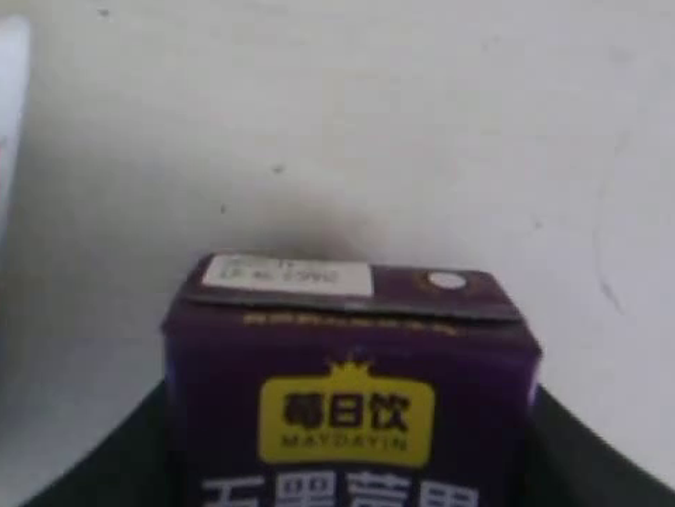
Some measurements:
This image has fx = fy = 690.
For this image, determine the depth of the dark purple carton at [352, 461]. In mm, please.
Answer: 89 mm, roughly.
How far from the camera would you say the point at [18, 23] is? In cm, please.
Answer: 10.6 cm, roughly.
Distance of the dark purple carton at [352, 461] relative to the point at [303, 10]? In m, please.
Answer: That's roughly 0.068 m.
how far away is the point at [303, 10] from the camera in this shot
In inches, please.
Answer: 4.3 in.
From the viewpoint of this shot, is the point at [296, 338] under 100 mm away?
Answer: yep
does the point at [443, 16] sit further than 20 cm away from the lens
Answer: nope
